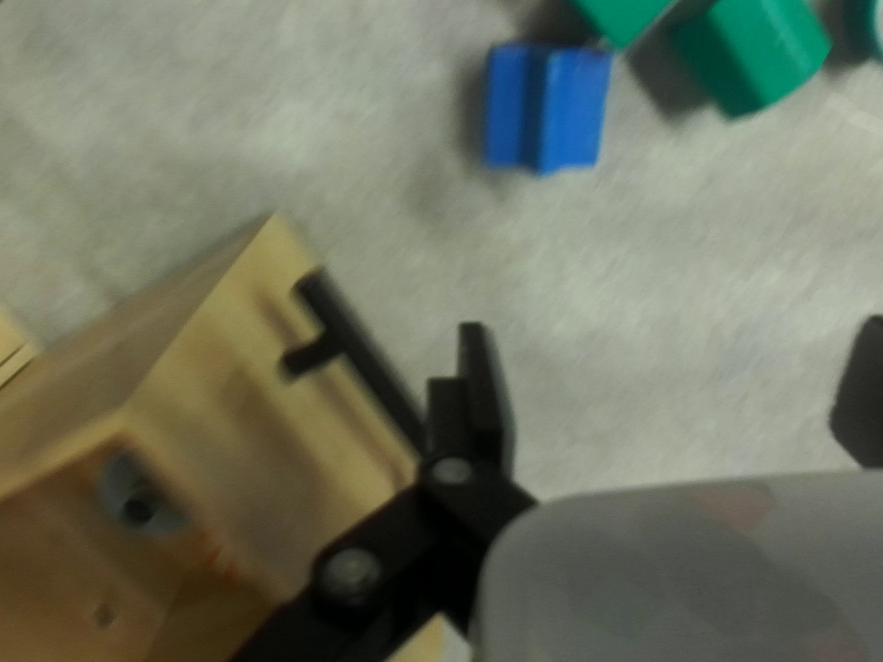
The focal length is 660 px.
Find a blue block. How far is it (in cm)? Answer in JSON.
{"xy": [546, 82], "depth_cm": 22.9}
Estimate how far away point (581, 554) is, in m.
0.074
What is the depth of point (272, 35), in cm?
26.5
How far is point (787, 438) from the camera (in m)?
0.337
